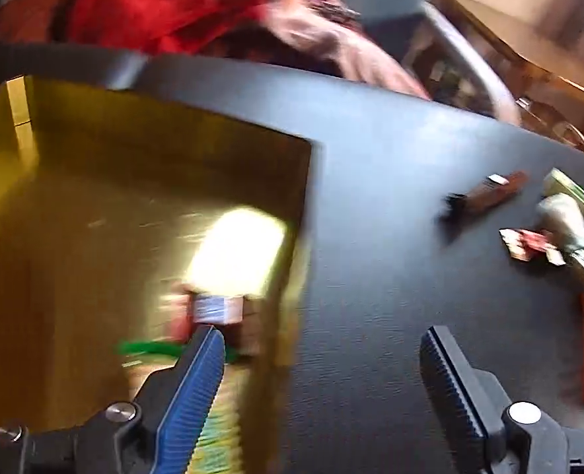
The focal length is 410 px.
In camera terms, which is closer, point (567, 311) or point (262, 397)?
point (262, 397)

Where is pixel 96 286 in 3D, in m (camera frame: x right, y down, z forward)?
(-0.127, 0.033, 0.241)

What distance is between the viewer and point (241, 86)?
431mm

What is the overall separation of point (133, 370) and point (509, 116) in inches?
28.04

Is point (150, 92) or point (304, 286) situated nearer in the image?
point (304, 286)

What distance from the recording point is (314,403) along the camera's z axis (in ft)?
0.749

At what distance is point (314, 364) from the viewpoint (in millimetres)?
246

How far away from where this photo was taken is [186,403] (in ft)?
0.284

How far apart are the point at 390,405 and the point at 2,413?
0.237 meters

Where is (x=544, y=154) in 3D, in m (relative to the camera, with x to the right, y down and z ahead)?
(0.382, -0.124, 0.523)

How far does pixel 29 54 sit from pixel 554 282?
0.662 meters

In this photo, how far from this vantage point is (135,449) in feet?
0.231

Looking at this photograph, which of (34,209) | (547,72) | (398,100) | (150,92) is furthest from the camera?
(547,72)

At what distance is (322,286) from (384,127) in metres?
0.241

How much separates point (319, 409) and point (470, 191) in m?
0.260

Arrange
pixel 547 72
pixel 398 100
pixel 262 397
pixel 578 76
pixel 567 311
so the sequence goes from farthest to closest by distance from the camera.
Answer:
pixel 578 76, pixel 547 72, pixel 398 100, pixel 567 311, pixel 262 397

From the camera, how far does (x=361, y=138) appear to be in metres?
0.416

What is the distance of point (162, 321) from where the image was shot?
239 millimetres

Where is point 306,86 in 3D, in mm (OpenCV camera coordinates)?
(16, -180, 462)

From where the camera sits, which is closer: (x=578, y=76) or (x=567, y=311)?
(x=567, y=311)

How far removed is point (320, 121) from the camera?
42.0 centimetres

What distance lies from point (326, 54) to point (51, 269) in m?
0.493

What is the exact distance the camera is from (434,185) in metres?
0.396
